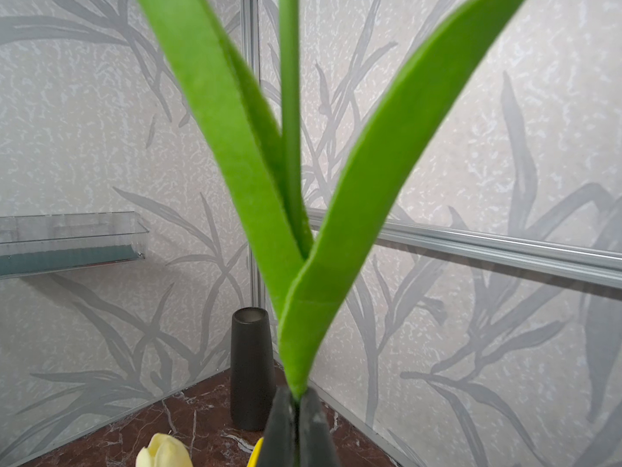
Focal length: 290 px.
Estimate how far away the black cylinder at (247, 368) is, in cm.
57.3
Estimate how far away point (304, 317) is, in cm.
7.8
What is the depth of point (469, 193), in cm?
42.0
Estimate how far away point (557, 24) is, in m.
0.329
